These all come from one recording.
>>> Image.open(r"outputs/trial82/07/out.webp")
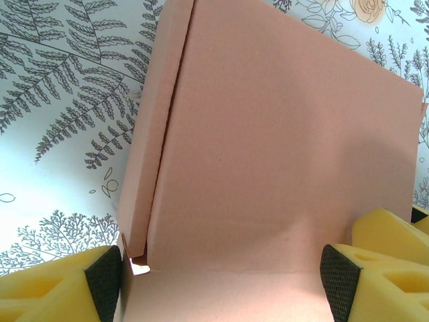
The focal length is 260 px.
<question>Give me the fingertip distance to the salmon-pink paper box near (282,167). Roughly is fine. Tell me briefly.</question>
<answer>Distance is 4 centimetres.</answer>
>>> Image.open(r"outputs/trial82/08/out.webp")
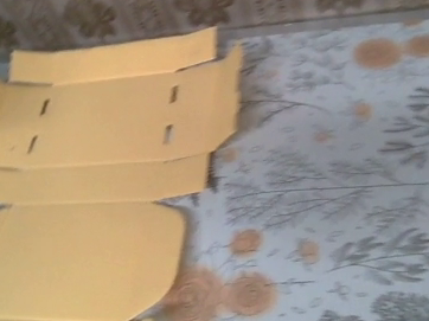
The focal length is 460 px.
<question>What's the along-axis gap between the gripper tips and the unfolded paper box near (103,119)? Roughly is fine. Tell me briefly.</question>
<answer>35 centimetres.</answer>
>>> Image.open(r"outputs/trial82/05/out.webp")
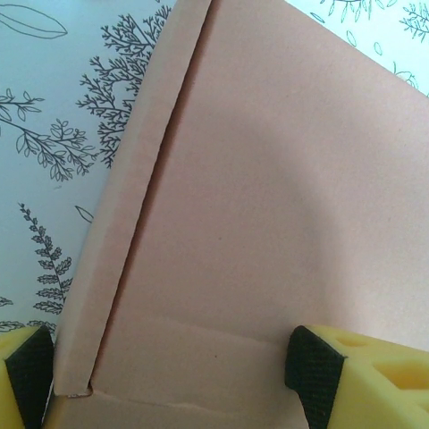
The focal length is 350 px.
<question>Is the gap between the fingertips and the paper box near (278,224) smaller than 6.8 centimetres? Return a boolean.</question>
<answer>True</answer>
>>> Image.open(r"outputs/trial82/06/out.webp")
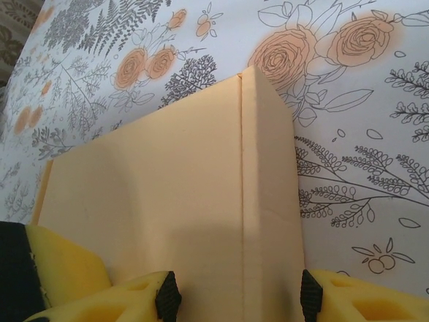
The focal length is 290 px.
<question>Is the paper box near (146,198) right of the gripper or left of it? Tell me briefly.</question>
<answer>Left, that's it.</answer>
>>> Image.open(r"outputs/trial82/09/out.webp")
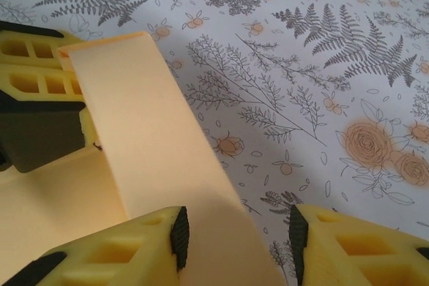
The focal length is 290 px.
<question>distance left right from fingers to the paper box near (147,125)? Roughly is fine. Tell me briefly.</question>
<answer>About 4 centimetres left, I think.</answer>
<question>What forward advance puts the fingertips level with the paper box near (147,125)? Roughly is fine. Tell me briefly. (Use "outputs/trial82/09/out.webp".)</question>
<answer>The paper box near (147,125) is 4 centimetres ahead.</answer>
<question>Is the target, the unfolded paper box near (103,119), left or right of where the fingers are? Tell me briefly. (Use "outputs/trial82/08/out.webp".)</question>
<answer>Left!</answer>
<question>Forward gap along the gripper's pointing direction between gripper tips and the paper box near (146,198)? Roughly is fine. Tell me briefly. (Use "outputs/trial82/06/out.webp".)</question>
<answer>3 centimetres more.</answer>
